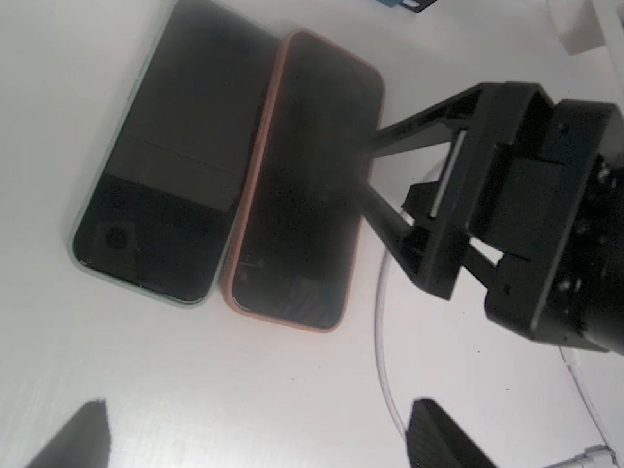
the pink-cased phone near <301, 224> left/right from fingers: 2.5 cm to the right.
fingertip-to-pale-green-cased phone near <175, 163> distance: 14.1 cm.
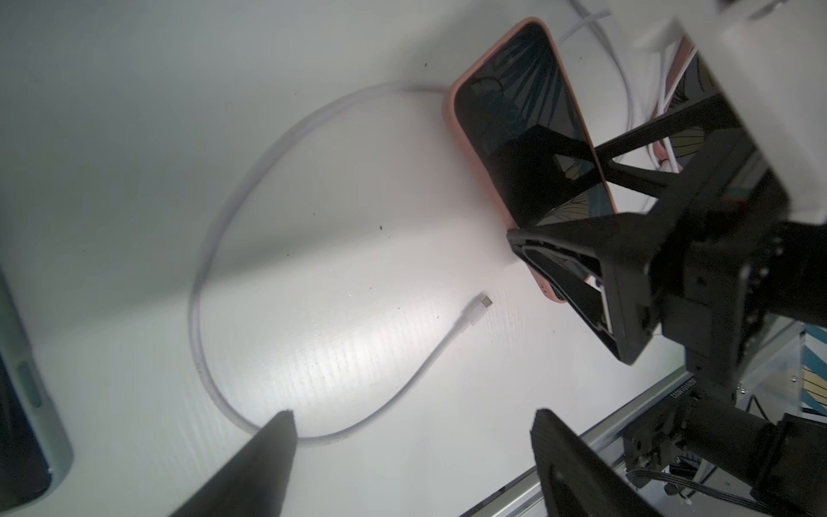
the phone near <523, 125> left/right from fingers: 6.6 cm to the right.
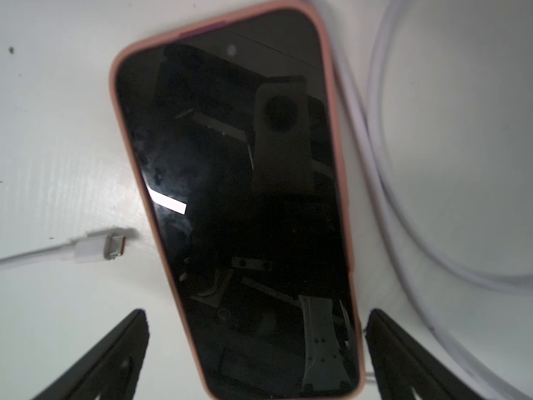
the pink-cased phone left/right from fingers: 0.7 cm to the left.
